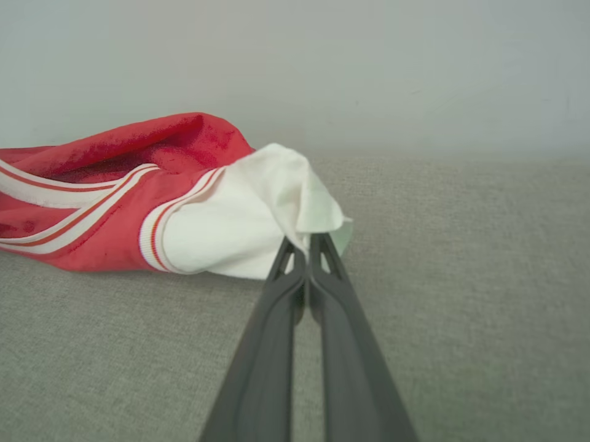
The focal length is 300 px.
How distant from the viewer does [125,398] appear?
146mm

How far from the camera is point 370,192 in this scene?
222mm

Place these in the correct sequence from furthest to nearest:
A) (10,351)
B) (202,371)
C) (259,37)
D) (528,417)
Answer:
(259,37) → (10,351) → (202,371) → (528,417)

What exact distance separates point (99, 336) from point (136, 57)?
1.284 feet

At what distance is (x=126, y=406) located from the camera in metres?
0.143

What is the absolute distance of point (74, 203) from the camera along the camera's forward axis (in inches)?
8.38

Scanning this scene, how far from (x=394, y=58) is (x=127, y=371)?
0.378 meters

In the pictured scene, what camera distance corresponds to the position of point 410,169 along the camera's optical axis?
237 millimetres

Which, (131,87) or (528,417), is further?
(131,87)

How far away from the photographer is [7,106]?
543mm

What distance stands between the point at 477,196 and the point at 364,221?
84mm

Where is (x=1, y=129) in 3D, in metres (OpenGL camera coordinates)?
(-0.604, 0.189, -0.600)

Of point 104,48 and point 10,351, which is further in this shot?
point 104,48

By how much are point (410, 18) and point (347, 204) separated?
0.234 m

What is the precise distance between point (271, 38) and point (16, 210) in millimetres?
305

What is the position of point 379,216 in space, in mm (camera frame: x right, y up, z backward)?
(58, 3, -203)

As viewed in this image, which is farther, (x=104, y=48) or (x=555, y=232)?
(x=104, y=48)

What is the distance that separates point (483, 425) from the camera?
116mm

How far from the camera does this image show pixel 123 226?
0.601 ft

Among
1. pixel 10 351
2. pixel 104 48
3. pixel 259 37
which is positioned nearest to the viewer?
pixel 10 351

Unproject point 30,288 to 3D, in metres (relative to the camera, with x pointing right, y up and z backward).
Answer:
(-0.184, -0.047, -0.206)

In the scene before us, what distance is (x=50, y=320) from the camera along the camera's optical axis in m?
0.185

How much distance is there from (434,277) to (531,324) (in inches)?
1.94
